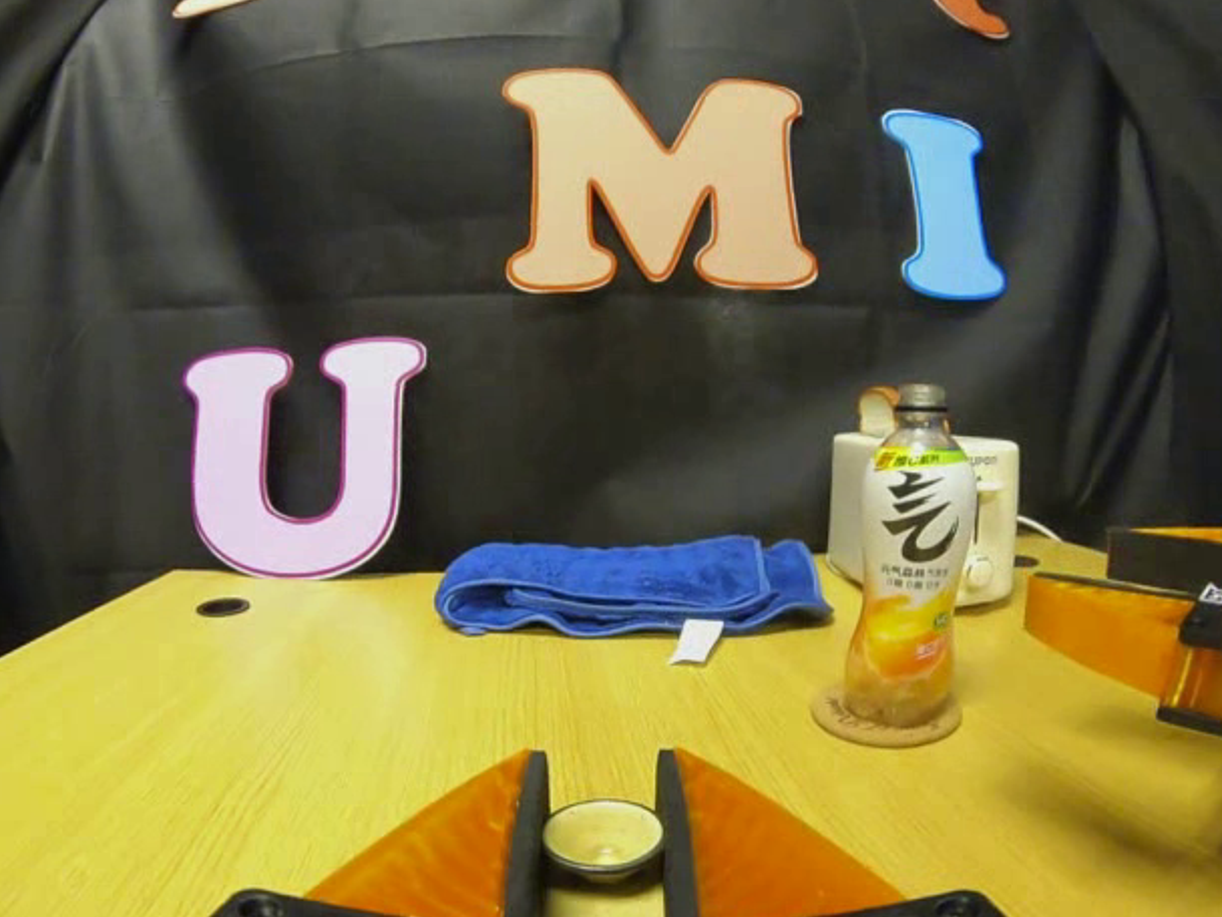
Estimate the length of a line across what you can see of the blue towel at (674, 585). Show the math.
Real span ≈ 32.3 cm
Endpoints: (436, 593), (818, 581)
Span in pixels = sqrt((818 - 436)^2 + (593 - 581)^2) = 382 px
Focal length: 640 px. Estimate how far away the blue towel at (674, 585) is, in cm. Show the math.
Distance from the camera = focal length * real span / span in pixels = 640 * 32.3 / 382 = 54.1 cm
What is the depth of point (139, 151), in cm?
55.5
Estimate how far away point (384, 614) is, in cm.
53.2
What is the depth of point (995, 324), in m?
0.640
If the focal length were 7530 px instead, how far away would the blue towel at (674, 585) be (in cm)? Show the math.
Distance from the camera = focal length * real span / span in pixels = 7530 * 32.3 / 382 = 636.7 cm
